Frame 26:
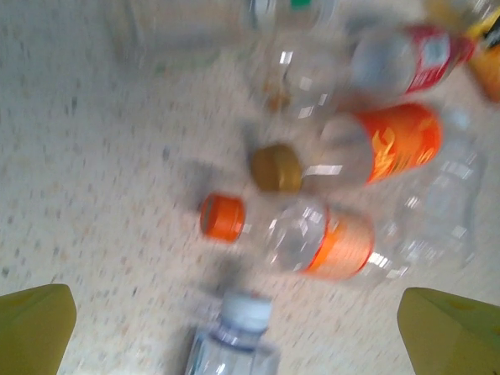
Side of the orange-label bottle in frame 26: right.
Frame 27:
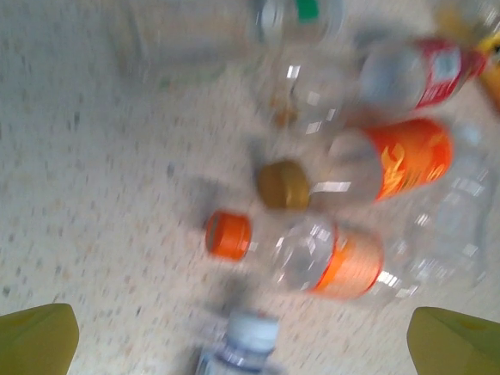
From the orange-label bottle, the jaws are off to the left as seen in the photo.
